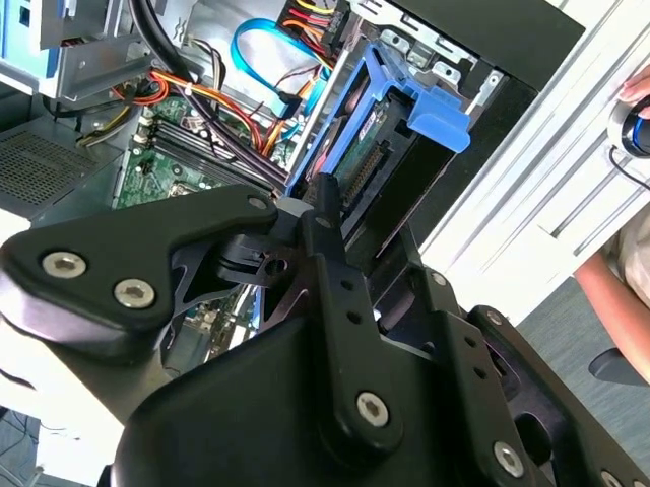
1. Out of the surface at <431, 19> and the surface at <60, 128>, which is closer in?
the surface at <431, 19>
2. Out of the surface at <17, 442> and the surface at <339, 71>, which is closer in?
the surface at <339, 71>
3. Out of the surface at <505, 424> and the surface at <549, 379>, which is closer in?
the surface at <505, 424>
4. At what distance from the camera does the surface at <473, 379> appear?
8.2 cm
